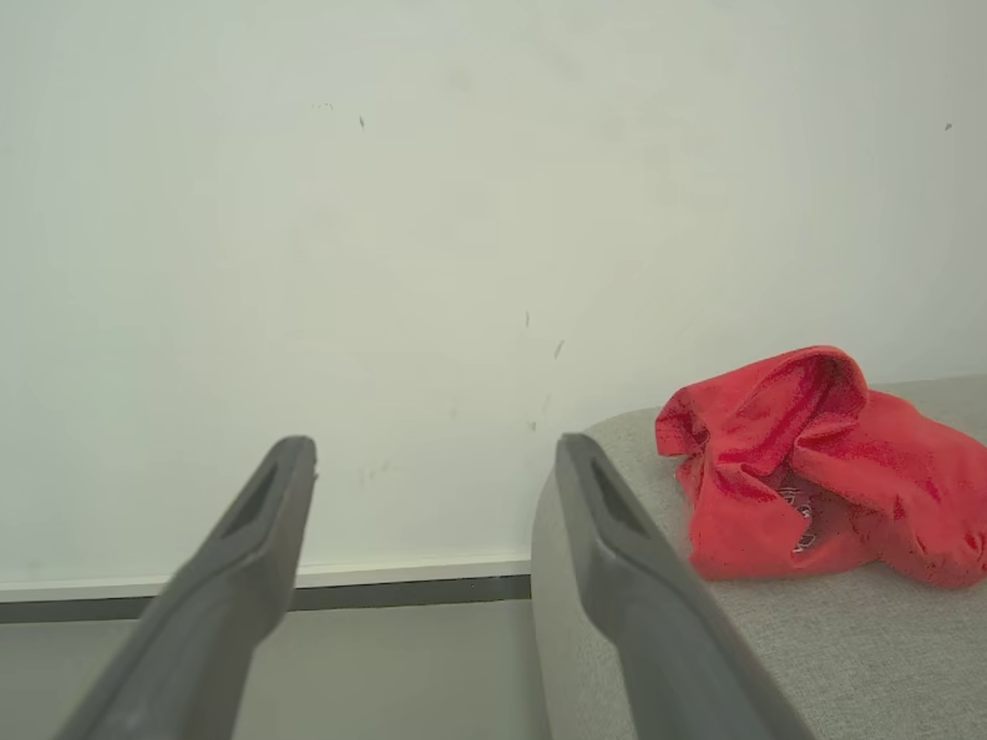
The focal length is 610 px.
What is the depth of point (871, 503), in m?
0.278
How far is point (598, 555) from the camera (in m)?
0.087
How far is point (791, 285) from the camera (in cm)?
62.5
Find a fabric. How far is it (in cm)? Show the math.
Pixel: (835, 485)
Endpoints: (835, 570), (842, 352)
Span in pixels = √((842 − 835)² + (570 − 352)²) = 218 px
Actual span ≈ 11.0 cm
Distance from the camera = focal length × actual span ÷ span in pixels = 610 × 11.0 ÷ 218 = 30.8 cm
